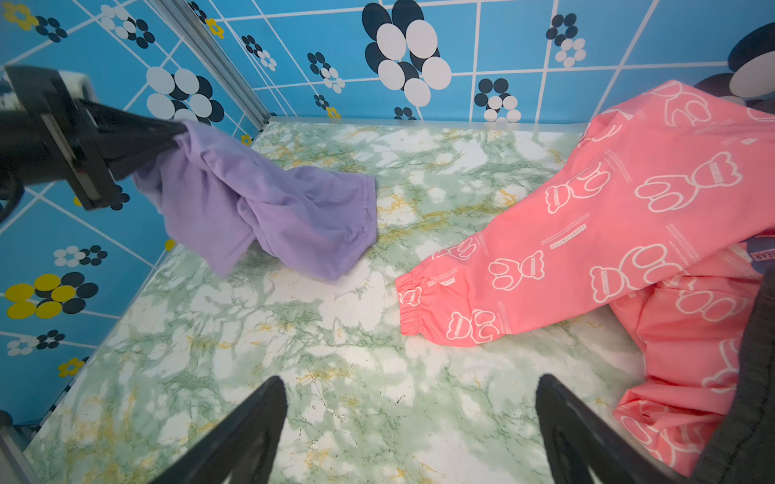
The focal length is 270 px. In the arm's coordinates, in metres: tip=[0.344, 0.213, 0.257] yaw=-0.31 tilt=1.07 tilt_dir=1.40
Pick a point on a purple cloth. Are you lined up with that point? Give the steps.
Purple cloth: at (227, 199)
Where the gripper would land if lowered vertically: (460, 412)
Gap right in the image: about -0.245 m
Gap up in the image: about 0.208 m
Image right, in the arm's axes = (cos(yaw), sin(yaw)) = (cos(-0.31), sin(-0.31)) = (0.952, -0.305)
Image up, in the arm's axes = (-sin(yaw), cos(yaw)) = (0.305, 0.952)
Move = gap right * image right + gap up * image up = -0.245 * (0.952, -0.305) + 0.208 * (0.305, 0.952) = (-0.170, 0.273) m
New position = tip + move = (0.344, 0.213) + (-0.170, 0.273) = (0.174, 0.486) m
Distance to move = sqrt((-0.170)^2 + 0.273^2) = 0.322 m
Lined up (within 0.02 m)? 0.322 >= 0.02, so no
